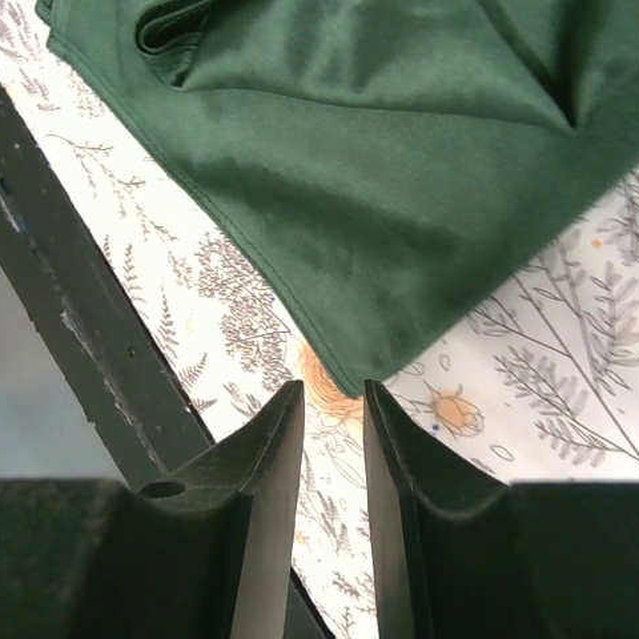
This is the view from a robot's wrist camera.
* **end effector lateral offset to the napkin at pixel x=417, y=173:** Right by 1.1 inches
